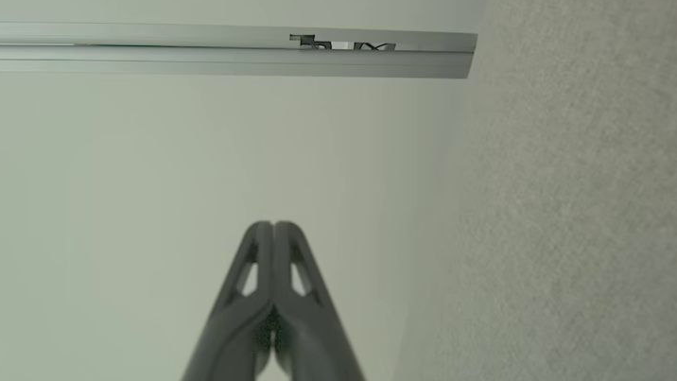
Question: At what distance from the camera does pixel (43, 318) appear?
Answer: About 34.7 inches

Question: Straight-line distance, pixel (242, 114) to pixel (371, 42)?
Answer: About 8.5 inches

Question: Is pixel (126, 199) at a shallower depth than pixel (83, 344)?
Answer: Yes

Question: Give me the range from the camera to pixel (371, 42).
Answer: About 26.4 inches

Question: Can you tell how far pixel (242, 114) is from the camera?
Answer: About 27.8 inches

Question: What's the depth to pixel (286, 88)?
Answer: About 27.3 inches

